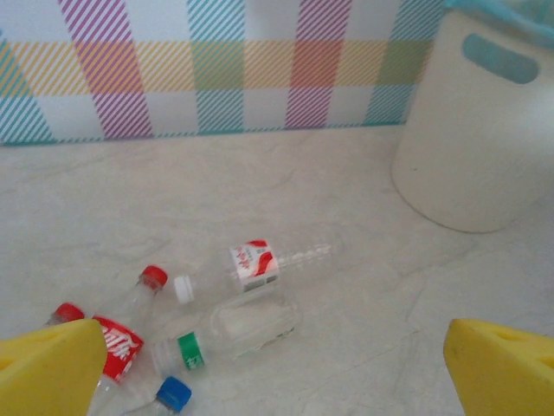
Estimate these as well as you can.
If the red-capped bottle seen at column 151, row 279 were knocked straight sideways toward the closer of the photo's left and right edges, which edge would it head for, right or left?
Left.
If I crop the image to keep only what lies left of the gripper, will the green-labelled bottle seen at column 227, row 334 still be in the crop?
Yes.
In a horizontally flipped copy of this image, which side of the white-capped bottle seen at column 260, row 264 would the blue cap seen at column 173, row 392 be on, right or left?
Right.
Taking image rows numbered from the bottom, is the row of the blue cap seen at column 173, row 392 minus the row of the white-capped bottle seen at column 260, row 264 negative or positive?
Negative.
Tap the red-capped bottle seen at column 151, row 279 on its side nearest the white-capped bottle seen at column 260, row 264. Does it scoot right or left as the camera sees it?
Left.
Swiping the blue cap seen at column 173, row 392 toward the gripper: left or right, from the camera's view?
Right.
